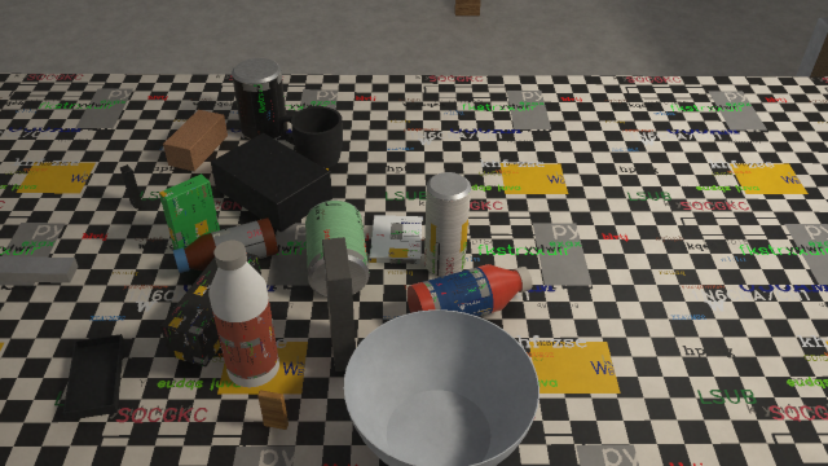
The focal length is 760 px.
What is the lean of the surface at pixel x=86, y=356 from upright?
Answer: 90 degrees
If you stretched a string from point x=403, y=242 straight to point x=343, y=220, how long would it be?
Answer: 0.100 m
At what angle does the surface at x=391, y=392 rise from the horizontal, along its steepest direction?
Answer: 57 degrees
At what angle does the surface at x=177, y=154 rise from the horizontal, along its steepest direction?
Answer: 89 degrees
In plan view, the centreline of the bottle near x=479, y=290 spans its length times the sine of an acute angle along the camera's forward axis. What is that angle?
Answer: 21 degrees
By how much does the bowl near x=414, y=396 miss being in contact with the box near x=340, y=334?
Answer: 0.029 m
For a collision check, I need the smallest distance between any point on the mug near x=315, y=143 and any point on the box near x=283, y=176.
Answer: 0.021 m
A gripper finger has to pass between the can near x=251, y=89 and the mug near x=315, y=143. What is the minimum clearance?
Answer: 0.017 m
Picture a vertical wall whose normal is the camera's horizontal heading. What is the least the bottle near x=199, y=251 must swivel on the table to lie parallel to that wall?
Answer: 24 degrees
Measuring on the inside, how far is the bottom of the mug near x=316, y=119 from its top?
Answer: 0.064 m
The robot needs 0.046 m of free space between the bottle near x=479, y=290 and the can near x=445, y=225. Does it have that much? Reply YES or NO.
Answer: NO
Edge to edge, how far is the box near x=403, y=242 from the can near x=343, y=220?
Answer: 0.013 m
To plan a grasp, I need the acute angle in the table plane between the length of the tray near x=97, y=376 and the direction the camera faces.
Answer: 12 degrees
